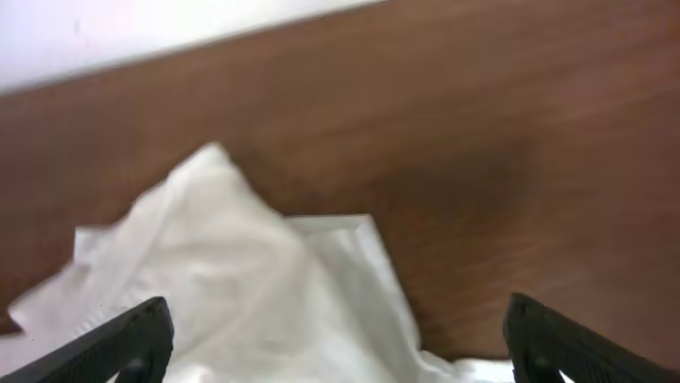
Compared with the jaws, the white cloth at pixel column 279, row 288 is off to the left.
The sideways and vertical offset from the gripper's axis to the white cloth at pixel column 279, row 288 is 3 cm to the left and 4 cm down.
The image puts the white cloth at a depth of 17 cm.
